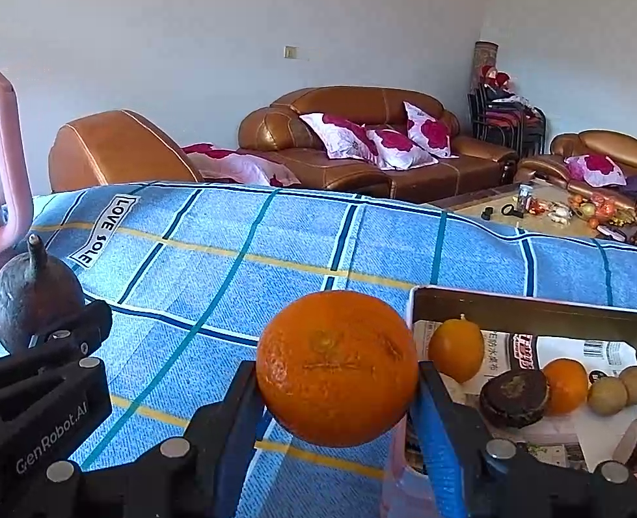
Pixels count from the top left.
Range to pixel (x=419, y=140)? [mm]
2793 millimetres.
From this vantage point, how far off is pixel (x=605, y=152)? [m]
About 2.79 metres.
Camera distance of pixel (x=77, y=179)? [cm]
Its depth is about 113 centimetres.
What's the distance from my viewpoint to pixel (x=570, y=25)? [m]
Roughly 2.95 metres from the viewpoint.
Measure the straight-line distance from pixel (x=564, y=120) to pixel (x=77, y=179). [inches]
The distance is about 162 inches.
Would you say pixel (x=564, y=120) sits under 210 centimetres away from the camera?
No
